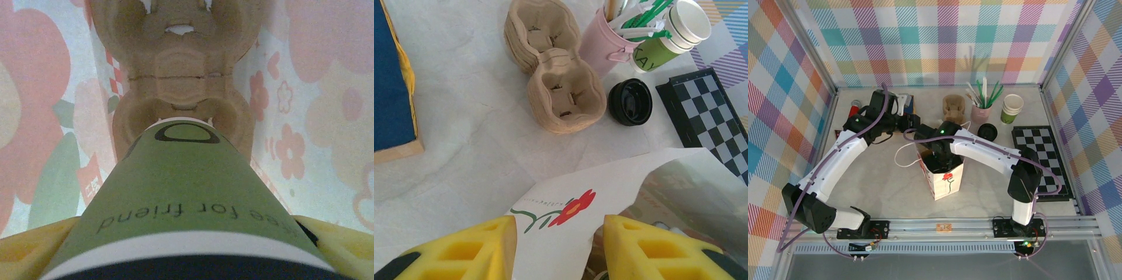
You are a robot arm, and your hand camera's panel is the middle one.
The loose lid @ (630,102) is positioned to the gripper's right.
The distance from the fingertips to the carriers @ (561,87) is 31 cm.
Along the gripper's pointing direction, the loose lid @ (630,102) lies ahead of the fingertips by 37 cm.
